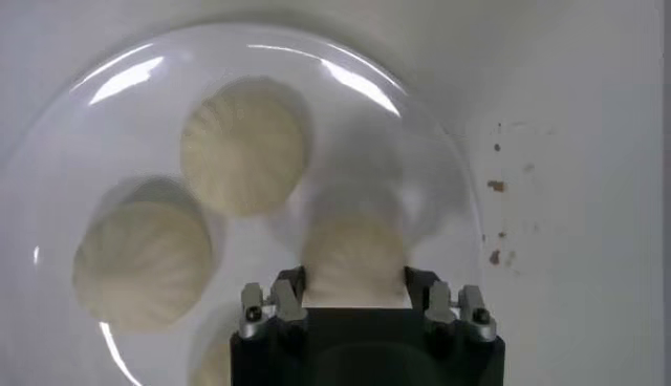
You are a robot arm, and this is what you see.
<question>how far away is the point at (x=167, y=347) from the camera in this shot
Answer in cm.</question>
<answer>around 23.9 cm</answer>
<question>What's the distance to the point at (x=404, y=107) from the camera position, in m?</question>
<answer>around 0.241 m</answer>
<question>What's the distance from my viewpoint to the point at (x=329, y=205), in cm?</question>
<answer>around 25.1 cm</answer>
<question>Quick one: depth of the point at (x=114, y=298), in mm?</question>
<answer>around 200 mm</answer>
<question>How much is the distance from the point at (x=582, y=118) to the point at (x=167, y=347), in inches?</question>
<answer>around 14.3 in</answer>
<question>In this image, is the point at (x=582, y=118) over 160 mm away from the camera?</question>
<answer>yes</answer>
